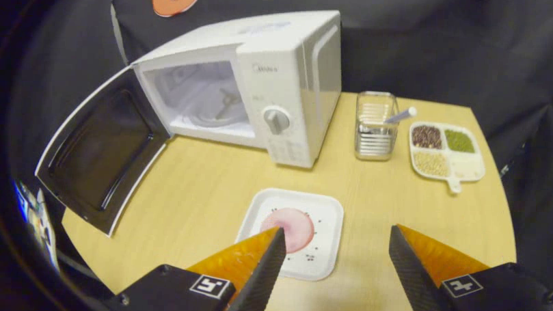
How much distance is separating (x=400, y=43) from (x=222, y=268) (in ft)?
2.057

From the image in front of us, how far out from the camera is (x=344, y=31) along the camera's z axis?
18.74 inches

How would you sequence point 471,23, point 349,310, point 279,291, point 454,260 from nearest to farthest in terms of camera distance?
point 454,260
point 349,310
point 279,291
point 471,23

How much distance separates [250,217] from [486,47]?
0.736 metres

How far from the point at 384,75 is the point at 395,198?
1.366 ft

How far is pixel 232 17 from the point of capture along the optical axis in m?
0.542

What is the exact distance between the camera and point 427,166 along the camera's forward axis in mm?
323

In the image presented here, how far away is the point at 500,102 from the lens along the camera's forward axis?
0.387 metres

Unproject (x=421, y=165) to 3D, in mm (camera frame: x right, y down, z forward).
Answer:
(257, 23, 329)

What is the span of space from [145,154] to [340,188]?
1.549 feet

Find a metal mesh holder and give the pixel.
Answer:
[374,128]

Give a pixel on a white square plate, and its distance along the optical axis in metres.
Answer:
(318,237), 0.295 metres

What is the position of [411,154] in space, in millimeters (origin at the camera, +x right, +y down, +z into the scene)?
(248, 1, 350)

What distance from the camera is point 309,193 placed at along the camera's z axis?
338 millimetres

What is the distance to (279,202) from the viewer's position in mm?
352

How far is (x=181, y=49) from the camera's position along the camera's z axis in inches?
12.71

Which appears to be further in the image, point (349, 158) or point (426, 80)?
point (426, 80)

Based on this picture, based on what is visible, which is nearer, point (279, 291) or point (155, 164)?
point (279, 291)

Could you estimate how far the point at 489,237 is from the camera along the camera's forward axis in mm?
197
